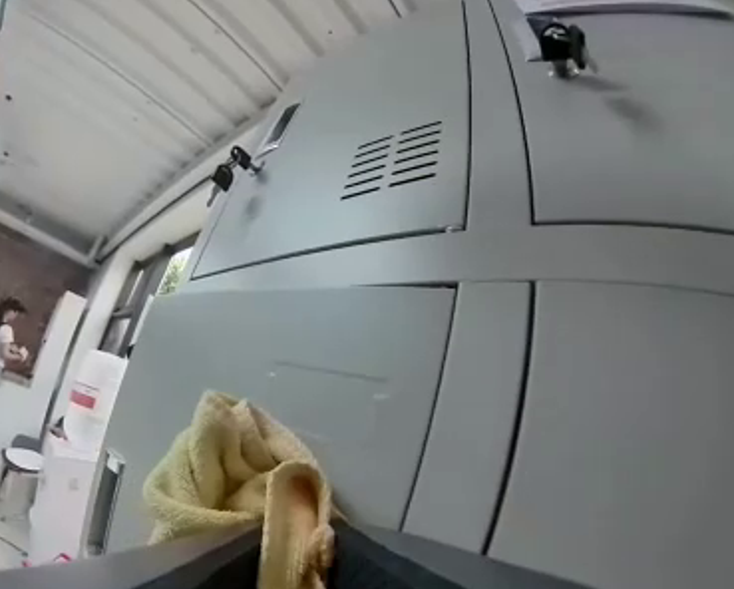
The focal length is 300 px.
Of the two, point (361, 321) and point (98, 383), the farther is point (98, 383).
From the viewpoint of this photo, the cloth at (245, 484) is 4in away.
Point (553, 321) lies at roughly 4in from the camera.
